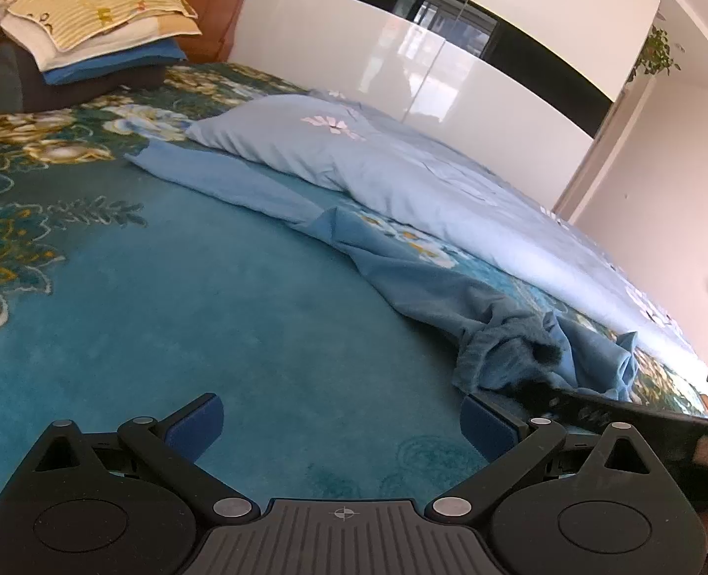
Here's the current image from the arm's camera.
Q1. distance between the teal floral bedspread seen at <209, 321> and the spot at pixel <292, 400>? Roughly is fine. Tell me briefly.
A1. Close to 0.08 m.

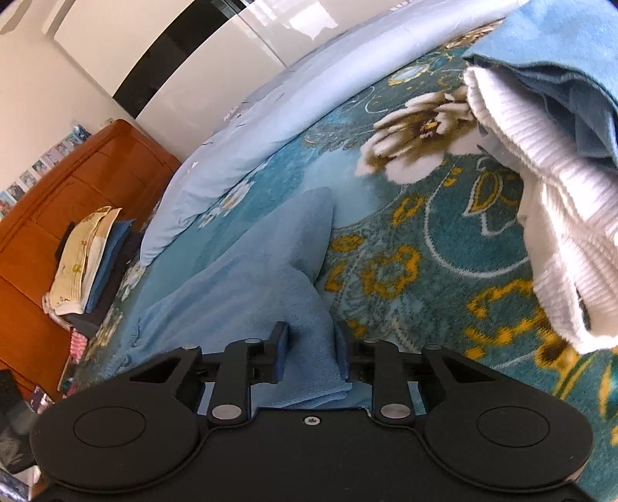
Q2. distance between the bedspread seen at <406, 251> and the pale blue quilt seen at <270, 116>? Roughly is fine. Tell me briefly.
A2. Close to 0.42 m.

